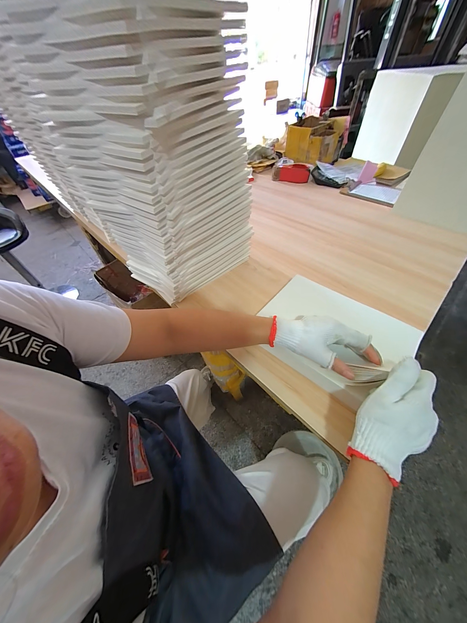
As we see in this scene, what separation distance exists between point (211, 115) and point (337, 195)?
68.6cm

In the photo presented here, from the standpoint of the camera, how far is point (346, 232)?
0.692 metres

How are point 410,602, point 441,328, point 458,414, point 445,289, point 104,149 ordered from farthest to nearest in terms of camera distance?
point 441,328 → point 458,414 → point 410,602 → point 445,289 → point 104,149

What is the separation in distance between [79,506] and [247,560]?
0.296 m

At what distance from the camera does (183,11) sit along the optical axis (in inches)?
9.78

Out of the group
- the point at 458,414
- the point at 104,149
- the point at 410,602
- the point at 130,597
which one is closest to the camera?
the point at 130,597

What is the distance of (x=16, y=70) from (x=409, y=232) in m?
1.044

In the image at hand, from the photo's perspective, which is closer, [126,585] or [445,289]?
[126,585]

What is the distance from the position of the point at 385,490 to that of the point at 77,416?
0.334 m

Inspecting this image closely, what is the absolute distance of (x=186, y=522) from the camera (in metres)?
0.349

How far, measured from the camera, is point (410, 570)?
0.750m

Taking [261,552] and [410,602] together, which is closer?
[261,552]

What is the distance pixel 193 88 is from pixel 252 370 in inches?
17.60

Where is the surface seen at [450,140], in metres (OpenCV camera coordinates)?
(0.577, -0.454, 0.570)

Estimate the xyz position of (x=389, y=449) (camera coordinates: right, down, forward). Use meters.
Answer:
(0.177, 0.156, 0.243)

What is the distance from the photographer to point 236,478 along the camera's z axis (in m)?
0.402

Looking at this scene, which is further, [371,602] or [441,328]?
[441,328]

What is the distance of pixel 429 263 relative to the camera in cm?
57.0

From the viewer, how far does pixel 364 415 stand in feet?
0.883

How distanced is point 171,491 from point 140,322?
0.991 feet

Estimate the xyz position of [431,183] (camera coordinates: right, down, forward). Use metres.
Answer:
(0.604, -0.390, 0.654)

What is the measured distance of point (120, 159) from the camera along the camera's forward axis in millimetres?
306

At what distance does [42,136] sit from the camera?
0.530m
